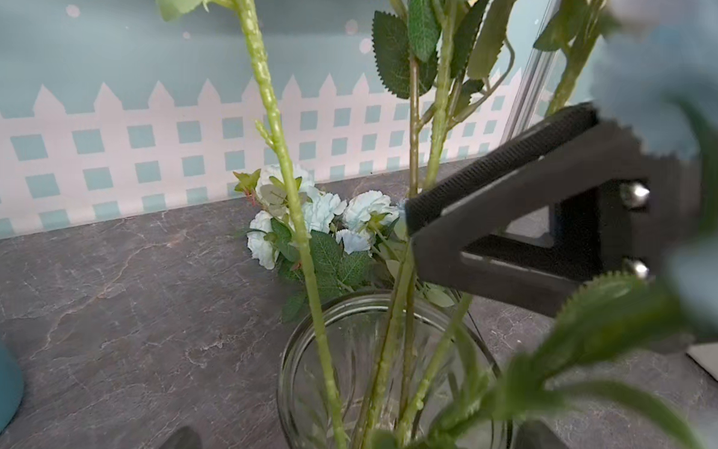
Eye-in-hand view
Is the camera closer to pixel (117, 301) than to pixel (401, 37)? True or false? False.
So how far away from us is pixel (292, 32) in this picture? Approximately 22.2 in.
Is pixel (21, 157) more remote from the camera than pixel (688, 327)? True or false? True.
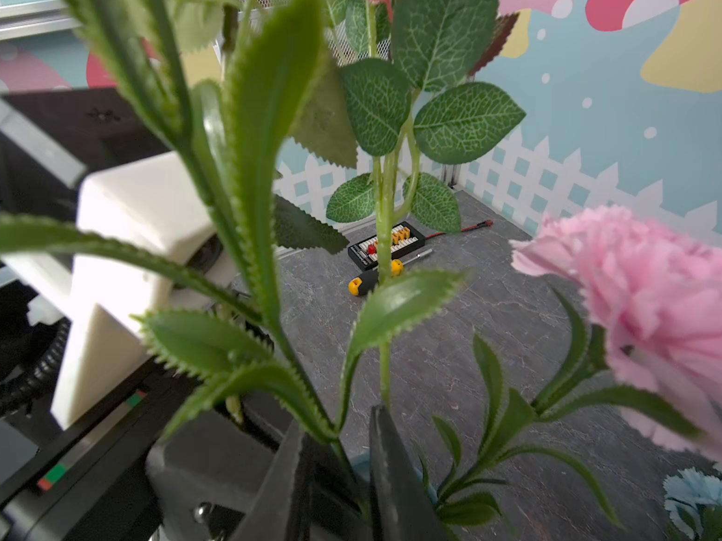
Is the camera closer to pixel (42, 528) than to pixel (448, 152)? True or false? True.
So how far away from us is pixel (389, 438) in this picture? Approximately 3.4 in.
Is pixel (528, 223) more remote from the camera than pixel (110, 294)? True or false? True.
